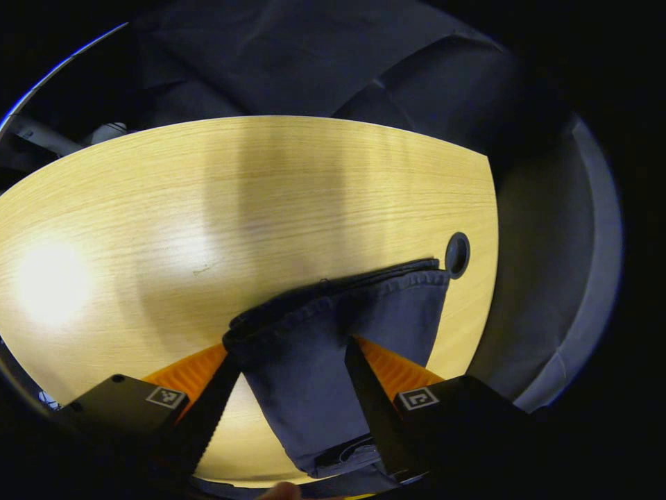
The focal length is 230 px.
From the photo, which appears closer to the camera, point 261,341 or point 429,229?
point 261,341

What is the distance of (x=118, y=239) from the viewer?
87 millimetres

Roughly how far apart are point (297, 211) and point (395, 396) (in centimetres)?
13.1

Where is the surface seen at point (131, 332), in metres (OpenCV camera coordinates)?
(-0.134, 0.064, 0.093)

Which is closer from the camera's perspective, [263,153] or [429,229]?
[263,153]

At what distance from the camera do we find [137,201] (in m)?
0.091

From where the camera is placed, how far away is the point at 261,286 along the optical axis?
0.445 ft

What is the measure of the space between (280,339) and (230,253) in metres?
0.072

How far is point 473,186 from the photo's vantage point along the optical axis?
0.254m

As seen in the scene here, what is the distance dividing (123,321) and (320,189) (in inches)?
6.85

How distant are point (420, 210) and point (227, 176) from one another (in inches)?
6.66

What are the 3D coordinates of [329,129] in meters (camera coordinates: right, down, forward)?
(0.001, -0.104, 0.146)

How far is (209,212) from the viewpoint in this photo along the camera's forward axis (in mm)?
115

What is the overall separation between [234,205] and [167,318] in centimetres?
9.4

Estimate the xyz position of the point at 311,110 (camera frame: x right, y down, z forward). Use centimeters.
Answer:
(-3.7, -38.0, 43.5)

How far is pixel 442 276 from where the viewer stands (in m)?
0.196

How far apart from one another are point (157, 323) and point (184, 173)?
4.39 inches

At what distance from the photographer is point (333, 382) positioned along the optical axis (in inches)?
6.30

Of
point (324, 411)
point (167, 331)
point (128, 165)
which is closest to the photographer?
point (128, 165)

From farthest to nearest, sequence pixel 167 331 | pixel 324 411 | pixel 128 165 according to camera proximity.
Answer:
pixel 324 411 > pixel 167 331 > pixel 128 165

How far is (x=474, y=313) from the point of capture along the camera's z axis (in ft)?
0.981

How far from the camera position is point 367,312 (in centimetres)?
16.2

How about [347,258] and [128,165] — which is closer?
[128,165]
